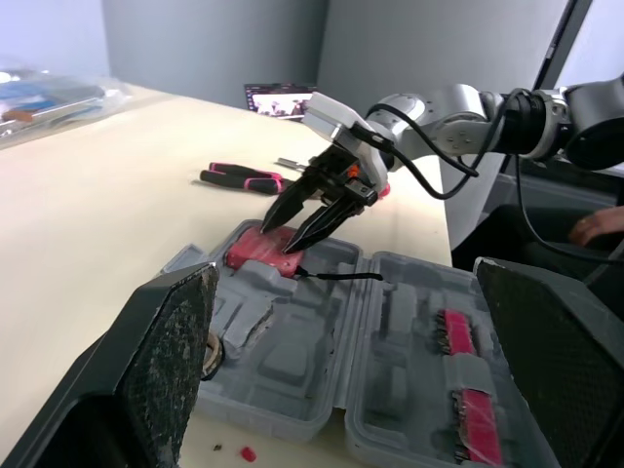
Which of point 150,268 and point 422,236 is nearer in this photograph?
point 150,268

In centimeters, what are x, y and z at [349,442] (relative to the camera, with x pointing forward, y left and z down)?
(19.3, -1.8, 10.5)

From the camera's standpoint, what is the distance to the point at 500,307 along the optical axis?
93 mm

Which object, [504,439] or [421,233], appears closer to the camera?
[504,439]

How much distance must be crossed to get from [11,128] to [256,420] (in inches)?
20.88

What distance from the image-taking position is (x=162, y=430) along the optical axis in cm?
6.6

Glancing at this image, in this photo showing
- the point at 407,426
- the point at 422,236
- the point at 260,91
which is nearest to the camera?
the point at 407,426

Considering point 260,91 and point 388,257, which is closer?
point 388,257

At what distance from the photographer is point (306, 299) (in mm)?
286

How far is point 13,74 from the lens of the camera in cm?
62.7

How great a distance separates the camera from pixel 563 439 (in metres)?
0.069

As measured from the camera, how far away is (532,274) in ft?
0.265

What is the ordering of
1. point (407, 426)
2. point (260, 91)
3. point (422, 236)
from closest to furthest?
point (407, 426) → point (422, 236) → point (260, 91)

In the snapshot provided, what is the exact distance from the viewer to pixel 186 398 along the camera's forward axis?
78 millimetres

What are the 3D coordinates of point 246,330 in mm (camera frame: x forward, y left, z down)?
(248, 44, 61)

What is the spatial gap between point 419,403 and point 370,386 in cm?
3.0

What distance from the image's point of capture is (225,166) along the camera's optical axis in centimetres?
48.3

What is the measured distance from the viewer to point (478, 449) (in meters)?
0.195

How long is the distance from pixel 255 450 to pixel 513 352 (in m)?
0.154

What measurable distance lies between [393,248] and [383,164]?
92mm

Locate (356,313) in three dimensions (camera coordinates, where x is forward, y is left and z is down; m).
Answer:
(0.277, -0.030, 0.057)

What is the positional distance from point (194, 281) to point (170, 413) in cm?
2.8

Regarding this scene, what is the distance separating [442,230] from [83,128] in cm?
54.7
